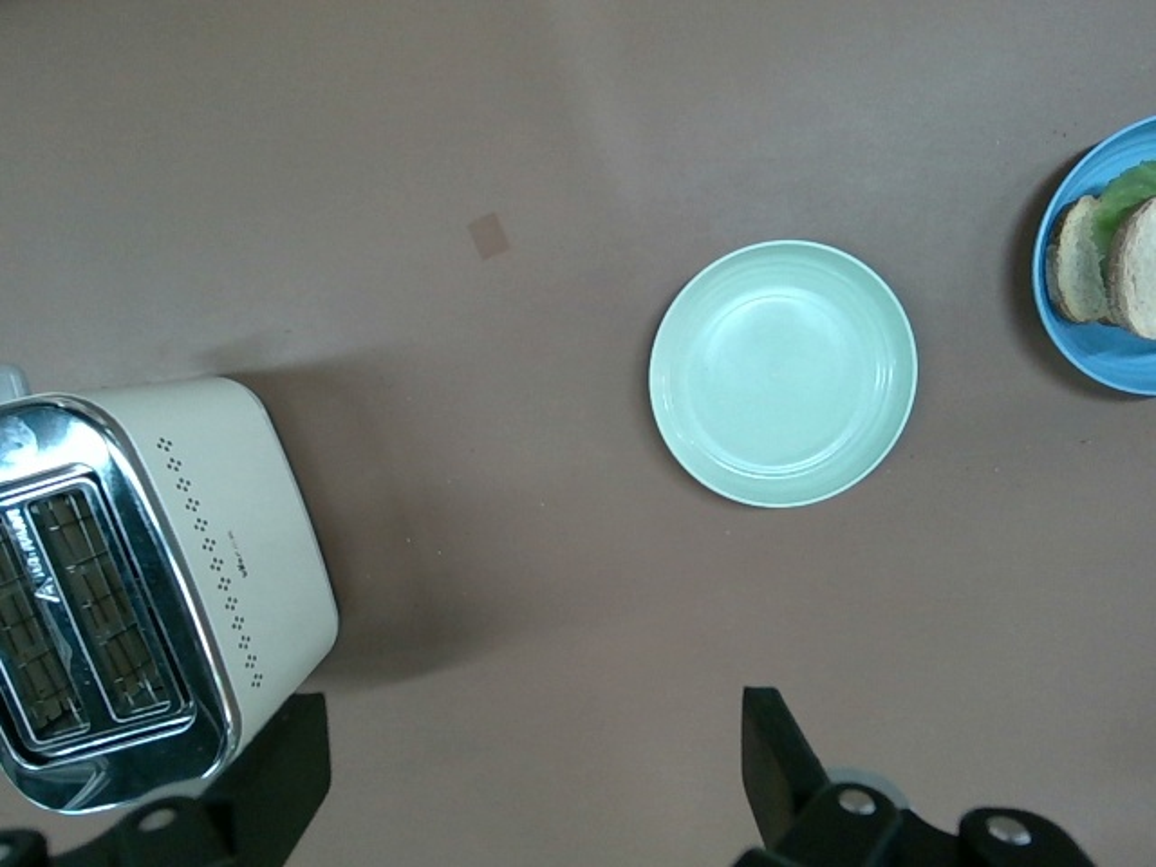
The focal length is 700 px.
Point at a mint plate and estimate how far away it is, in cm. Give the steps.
Pixel: (781, 374)
Edges: (649, 374), (916, 374)
Size in pixels = 916 - 649 = 267 px
True size ≈ 19.9 cm
Depth = focal length · true size / size in pixels = 700 · 19.9 / 267 = 52.2 cm
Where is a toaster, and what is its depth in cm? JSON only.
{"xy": [127, 598], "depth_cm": 40.3}
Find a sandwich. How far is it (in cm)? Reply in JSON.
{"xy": [1124, 266], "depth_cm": 47.9}
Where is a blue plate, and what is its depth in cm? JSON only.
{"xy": [1082, 349], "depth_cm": 52.2}
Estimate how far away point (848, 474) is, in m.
0.534
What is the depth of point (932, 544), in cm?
55.8
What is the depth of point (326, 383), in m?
0.557
